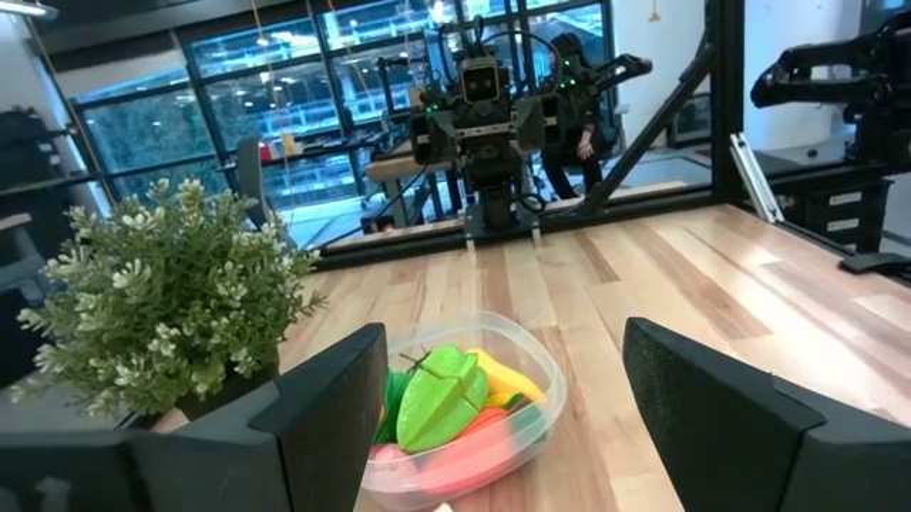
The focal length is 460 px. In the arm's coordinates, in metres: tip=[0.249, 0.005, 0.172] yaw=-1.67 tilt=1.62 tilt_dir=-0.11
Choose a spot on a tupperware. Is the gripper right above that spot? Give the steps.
Tupperware: pixel (413, 482)
Spot straight below the gripper: below the image
Gap right in the image ≈ -0.066 m
Gap up in the image ≈ 0.127 m
Image right, in the arm's axes = (cos(yaw), sin(yaw)) = (cos(-1.67), sin(-1.67)) = (-0.099, -0.995)
Image up, in the arm's axes = (-sin(yaw), cos(yaw)) = (0.995, -0.099)
Move = gap right × image right + gap up × image up = -0.066 × (-0.099, -0.995) + 0.127 × (0.995, -0.099) = (0.133, 0.053) m
Goal = tip + move = (0.249, 0.005) + (0.133, 0.053) = (0.382, 0.058) m
Distance to move = √(0.133² + 0.053²) = 0.143 m
Lined up (within 0.02 m)? 0.143 ≥ 0.02, so no
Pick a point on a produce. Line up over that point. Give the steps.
Produce: pixel (444, 397)
Spot straight below the gripper: below the image
Gap right in the image ≈ -0.041 m
Gap up in the image ≈ 0.158 m
Image right, in the arm's axes = (cos(yaw), sin(yaw)) = (cos(-1.67), sin(-1.67)) = (-0.099, -0.995)
Image up, in the arm's axes = (-sin(yaw), cos(yaw)) = (0.995, -0.099)
Move = gap right × image right + gap up × image up = -0.041 × (-0.099, -0.995) + 0.158 × (0.995, -0.099) = (0.161, 0.025) m
Goal = tip + move = (0.249, 0.005) + (0.161, 0.025) = (0.410, 0.030) m
Distance to move = √(0.161² + 0.025²) = 0.163 m
Already lined up (within 0.02 m)? 0.163 ≥ 0.02, so no
